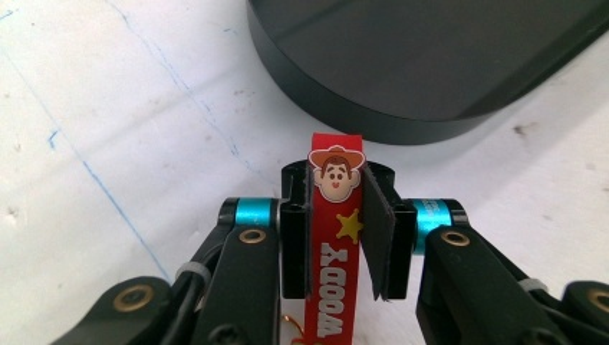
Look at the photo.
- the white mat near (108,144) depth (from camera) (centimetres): 14
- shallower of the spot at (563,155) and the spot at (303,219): spot at (303,219)
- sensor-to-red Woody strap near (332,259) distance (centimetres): 9
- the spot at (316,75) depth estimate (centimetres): 15
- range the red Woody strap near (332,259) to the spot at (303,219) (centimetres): 2
